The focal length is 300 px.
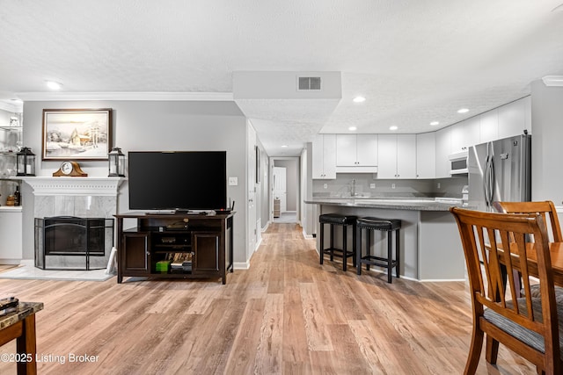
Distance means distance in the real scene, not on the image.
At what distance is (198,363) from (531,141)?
413cm

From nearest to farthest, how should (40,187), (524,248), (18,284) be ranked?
(524,248)
(18,284)
(40,187)

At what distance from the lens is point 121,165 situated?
396cm

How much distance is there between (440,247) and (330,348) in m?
2.13

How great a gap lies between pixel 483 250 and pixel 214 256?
2.67 m

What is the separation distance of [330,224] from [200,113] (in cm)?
241

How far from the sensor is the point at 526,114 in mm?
3867

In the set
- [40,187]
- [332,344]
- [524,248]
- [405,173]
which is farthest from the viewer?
[405,173]

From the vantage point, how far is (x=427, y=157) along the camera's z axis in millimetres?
6242

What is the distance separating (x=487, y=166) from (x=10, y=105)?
22.5 feet

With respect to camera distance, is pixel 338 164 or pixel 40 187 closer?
pixel 40 187

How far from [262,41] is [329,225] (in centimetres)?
300

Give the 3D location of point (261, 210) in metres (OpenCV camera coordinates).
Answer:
(-0.46, 0.53, 6.98)

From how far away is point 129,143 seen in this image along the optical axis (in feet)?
13.1

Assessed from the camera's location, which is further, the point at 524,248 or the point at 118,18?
the point at 118,18

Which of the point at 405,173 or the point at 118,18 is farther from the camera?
the point at 405,173

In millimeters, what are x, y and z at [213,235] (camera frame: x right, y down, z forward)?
(-770, 547, 3383)

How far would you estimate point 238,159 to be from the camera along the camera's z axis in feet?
13.1

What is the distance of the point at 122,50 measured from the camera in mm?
2730

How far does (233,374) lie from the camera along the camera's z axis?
1.74 m

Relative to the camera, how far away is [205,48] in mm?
2676

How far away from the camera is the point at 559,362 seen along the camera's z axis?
1130mm

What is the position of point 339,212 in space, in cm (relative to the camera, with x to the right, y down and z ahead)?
(89, 39, 455)
